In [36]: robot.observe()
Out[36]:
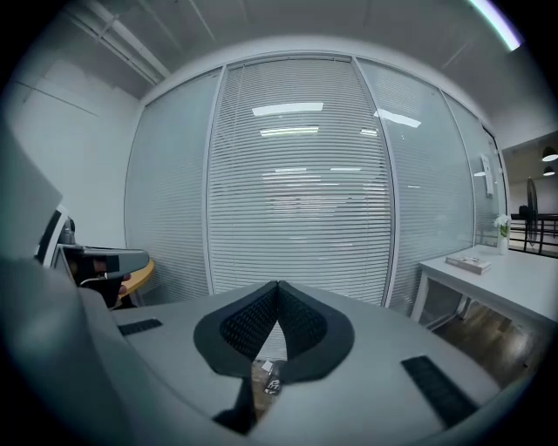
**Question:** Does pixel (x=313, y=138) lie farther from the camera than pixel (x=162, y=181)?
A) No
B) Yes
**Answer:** A) No

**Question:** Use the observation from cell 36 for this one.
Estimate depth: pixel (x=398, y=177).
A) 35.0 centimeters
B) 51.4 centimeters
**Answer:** B) 51.4 centimeters

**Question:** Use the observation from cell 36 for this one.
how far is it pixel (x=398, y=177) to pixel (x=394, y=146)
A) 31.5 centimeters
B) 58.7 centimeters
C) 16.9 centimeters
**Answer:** C) 16.9 centimeters

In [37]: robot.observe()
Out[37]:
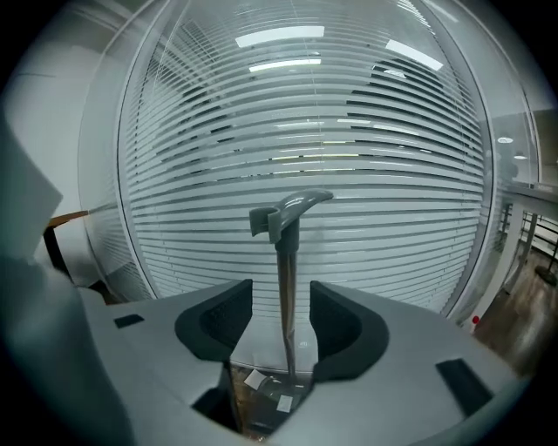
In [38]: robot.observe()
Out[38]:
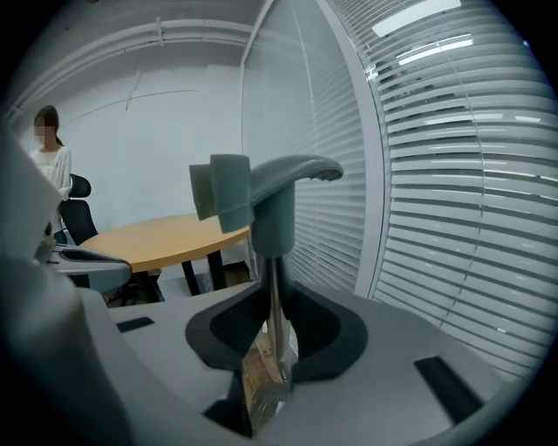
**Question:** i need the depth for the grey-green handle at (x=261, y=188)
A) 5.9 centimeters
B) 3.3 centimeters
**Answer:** A) 5.9 centimeters

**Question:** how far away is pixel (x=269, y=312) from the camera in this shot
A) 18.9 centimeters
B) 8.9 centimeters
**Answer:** B) 8.9 centimeters

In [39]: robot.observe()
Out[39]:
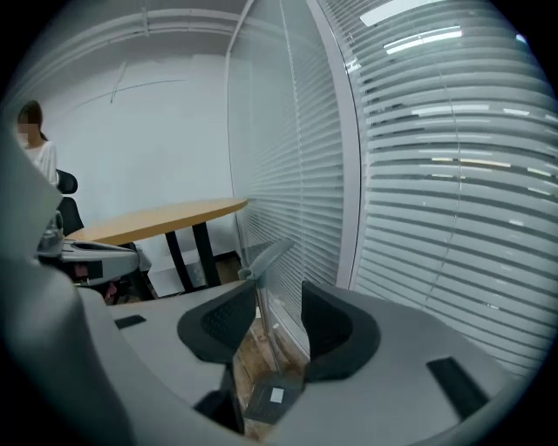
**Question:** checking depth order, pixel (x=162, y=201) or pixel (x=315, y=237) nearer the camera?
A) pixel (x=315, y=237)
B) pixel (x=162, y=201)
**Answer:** A) pixel (x=315, y=237)

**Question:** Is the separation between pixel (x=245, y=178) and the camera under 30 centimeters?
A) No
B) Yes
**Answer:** A) No

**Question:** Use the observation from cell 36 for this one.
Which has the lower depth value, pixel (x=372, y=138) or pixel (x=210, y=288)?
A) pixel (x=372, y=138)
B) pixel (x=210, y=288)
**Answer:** A) pixel (x=372, y=138)

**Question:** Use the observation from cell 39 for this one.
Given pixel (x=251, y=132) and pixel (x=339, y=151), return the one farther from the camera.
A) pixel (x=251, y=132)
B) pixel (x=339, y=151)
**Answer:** A) pixel (x=251, y=132)

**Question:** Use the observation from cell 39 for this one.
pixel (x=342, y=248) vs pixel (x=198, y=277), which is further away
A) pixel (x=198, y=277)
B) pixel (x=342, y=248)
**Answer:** A) pixel (x=198, y=277)

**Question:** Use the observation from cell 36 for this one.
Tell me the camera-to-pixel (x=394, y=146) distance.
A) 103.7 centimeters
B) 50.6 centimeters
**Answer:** B) 50.6 centimeters

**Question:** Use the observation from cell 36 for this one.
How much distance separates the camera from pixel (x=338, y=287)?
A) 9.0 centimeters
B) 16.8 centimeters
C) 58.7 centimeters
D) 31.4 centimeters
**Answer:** C) 58.7 centimeters

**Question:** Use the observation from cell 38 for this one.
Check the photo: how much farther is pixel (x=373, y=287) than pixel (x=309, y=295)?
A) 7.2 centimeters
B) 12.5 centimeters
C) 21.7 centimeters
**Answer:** B) 12.5 centimeters

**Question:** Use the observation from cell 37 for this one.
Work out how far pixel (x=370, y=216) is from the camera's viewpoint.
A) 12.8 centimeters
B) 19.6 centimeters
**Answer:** B) 19.6 centimeters

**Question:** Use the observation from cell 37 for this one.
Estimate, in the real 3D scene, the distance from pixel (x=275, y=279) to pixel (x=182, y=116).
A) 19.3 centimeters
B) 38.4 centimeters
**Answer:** B) 38.4 centimeters

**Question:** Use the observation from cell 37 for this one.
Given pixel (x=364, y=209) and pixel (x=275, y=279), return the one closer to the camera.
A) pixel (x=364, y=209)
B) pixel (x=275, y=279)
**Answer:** A) pixel (x=364, y=209)

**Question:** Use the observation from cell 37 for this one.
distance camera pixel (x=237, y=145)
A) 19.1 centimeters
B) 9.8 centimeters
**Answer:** A) 19.1 centimeters

